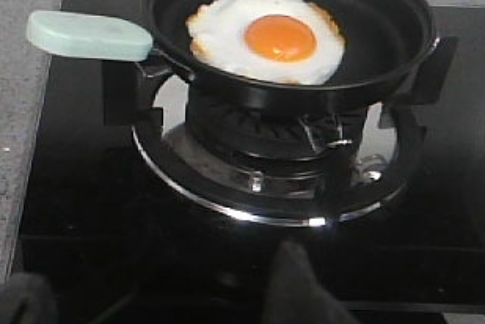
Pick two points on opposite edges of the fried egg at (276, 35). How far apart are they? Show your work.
Physical span ~ 9.2 cm
Endpoints: (187, 20), (345, 47)
Span in the image = sqrt((345 - 187)**2 + (47 - 20)**2) = 160 px
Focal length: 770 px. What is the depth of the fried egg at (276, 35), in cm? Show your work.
Distance from the camera = focal length * physical span / span in the image = 770 * 9.2 / 160 = 44.3 cm
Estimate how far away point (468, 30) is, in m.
0.601
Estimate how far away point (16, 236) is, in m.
0.411
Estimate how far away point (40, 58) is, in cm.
54.4
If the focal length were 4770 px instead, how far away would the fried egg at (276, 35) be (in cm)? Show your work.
Distance from the camera = focal length * physical span / span in the image = 4770 * 9.2 / 160 = 274.3 cm
